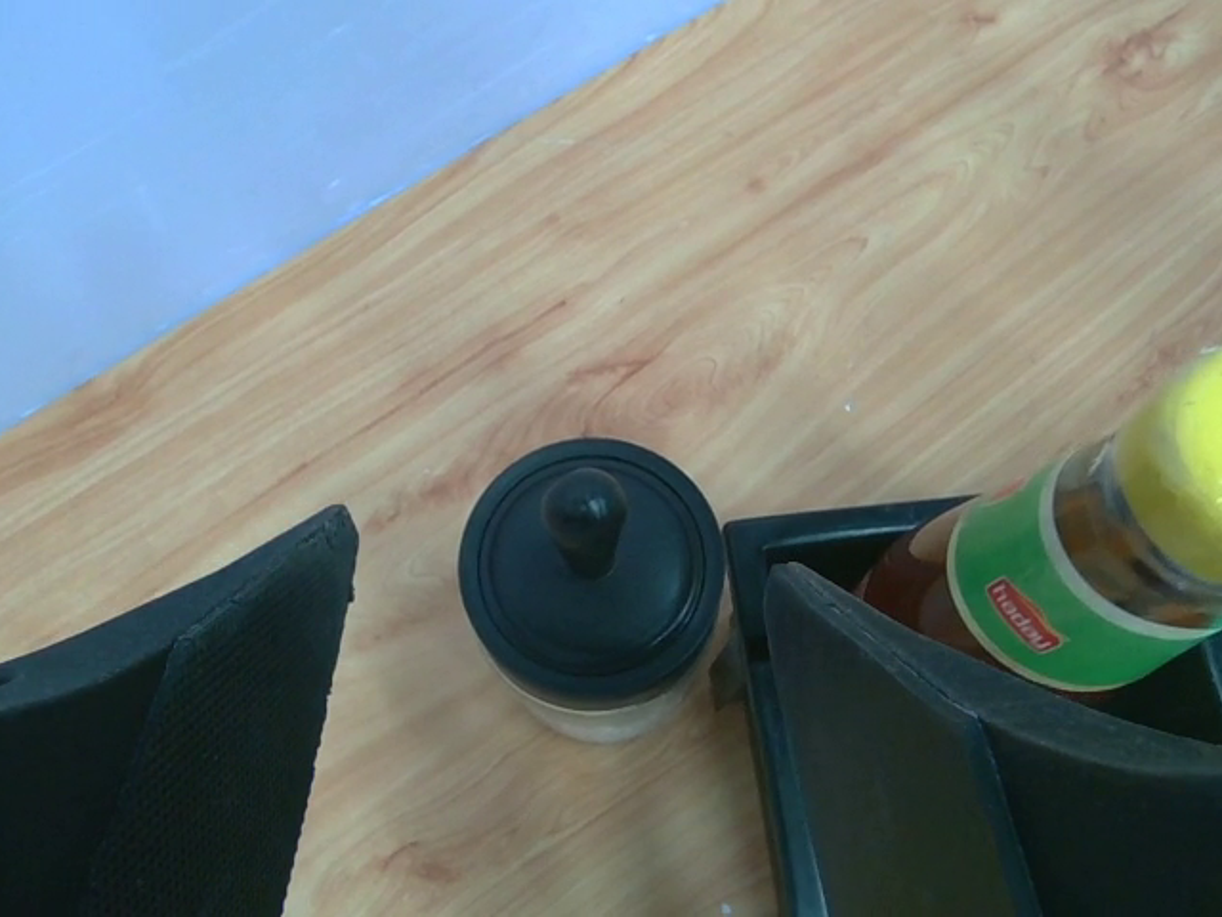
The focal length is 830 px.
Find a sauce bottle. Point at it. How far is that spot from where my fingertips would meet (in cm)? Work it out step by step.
Where the fingertips would meet: at (554, 569), depth ~ 14.9 cm
Sauce bottle: at (1070, 577), depth ~ 13.0 cm
Ahead = object depth - fingertip depth = 13.0 - 14.9 = -1.9 cm
Right of the fingertips ~ 8.2 cm
Down from the fingertips ~ -0.1 cm
Straight-line distance = sqrt(ahead**2 + right**2 + down**2) = sqrt((-1.9)**2 + 8.2**2 + (-0.1)**2) = 8.4 cm
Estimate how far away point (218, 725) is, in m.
0.09
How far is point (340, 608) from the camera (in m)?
0.15
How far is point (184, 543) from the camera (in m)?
0.32
